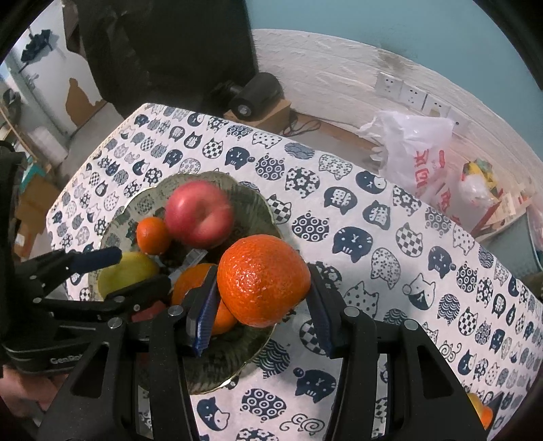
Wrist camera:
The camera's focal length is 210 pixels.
The camera sees the green patterned plate at (251, 200) at a depth of 8.2 inches.
Measured from the camera, the large mandarin at (263, 280) is 3.4 inches away.
The distance separating the point at (273, 263) and the large mandarin at (263, 280) is roughly 0.3 inches.
From the lens, the white plastic bag at (417, 149) is about 17.1 inches away.
Measured point to point, the white plastic bag at (417, 149) and the green patterned plate at (251, 200) are 20.5 inches apart.
Of the point at (176, 76) and the point at (298, 101), the more distant from the viewpoint is the point at (298, 101).
